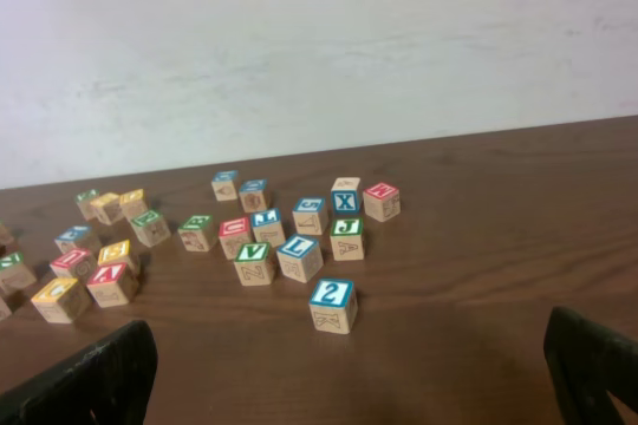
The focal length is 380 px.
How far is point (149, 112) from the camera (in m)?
0.603
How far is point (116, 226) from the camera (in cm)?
50.8
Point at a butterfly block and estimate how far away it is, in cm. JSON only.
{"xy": [63, 301], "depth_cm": 35.1}
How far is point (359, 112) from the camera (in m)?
0.588
